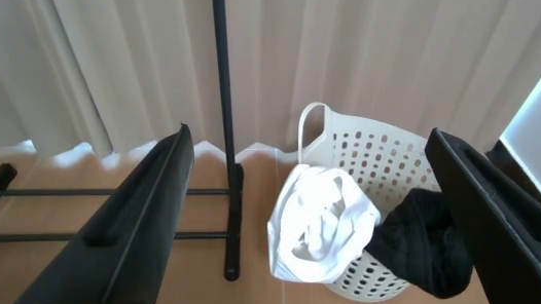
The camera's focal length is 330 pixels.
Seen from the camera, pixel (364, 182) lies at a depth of 102.0 cm.
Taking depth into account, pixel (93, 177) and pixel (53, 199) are 13.0 cm apart.
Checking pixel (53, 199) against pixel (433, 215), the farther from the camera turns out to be pixel (53, 199).
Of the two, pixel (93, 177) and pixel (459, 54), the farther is pixel (93, 177).
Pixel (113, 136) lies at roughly 112.8 cm from the camera.
